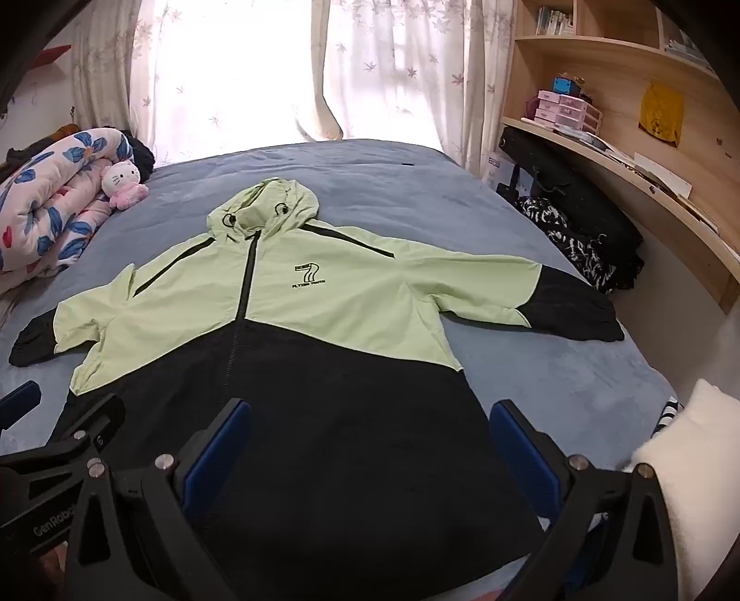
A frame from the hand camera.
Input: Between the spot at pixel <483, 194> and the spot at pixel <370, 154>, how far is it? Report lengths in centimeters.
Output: 47.4 centimeters
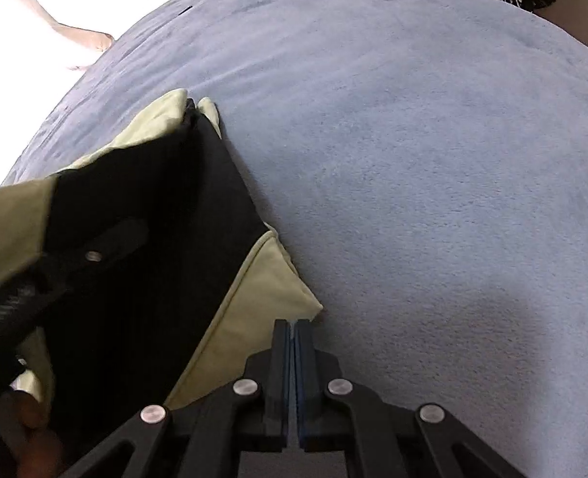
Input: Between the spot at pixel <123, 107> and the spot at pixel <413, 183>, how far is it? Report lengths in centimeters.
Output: 45.1 centimeters
